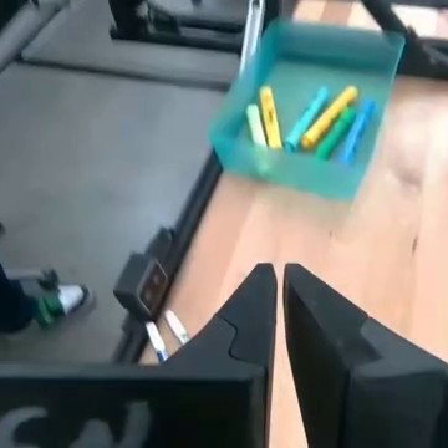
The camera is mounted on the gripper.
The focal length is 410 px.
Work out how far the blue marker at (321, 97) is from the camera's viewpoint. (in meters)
About 0.561 m.

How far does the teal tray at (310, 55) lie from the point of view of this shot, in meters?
Around 0.619 m.

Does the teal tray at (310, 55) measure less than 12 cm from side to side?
Nope

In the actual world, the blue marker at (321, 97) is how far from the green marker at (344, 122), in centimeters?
5.8 cm or so.

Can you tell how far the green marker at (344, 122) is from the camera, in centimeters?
53.0 cm.

